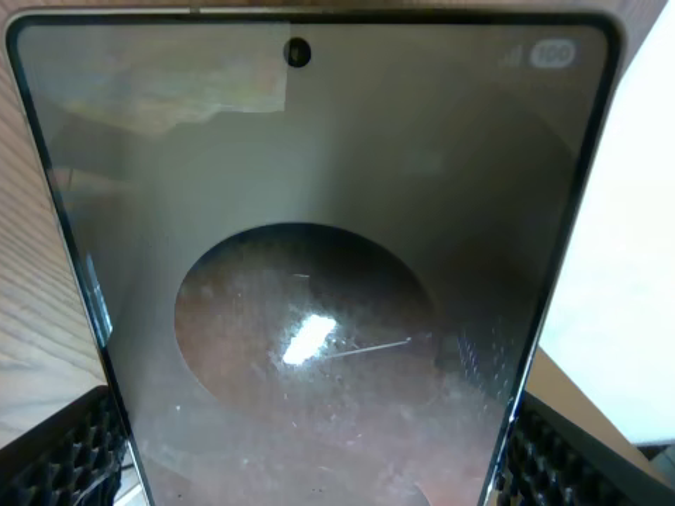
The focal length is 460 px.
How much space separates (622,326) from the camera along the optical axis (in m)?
0.685

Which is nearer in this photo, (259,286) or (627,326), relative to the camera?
(259,286)

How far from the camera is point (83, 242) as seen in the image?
0.075 metres

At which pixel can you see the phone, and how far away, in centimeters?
(311,267), 7.8 centimeters

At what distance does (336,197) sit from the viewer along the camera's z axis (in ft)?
0.238

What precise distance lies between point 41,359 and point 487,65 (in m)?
0.290

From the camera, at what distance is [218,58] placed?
2.52 inches

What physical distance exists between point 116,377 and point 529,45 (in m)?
0.091

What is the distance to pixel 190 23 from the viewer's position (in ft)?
0.204

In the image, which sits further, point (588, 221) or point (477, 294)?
point (588, 221)

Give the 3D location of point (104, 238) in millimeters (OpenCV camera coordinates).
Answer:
(-39, -3, 75)

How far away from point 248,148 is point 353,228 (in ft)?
0.069

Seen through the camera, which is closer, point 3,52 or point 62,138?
point 62,138

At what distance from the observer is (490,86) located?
65mm

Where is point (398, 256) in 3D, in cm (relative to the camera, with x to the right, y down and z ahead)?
(1.0, 0.1, 7.7)

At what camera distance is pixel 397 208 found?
0.240 feet

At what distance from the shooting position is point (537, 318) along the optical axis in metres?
0.079

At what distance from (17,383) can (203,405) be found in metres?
0.242
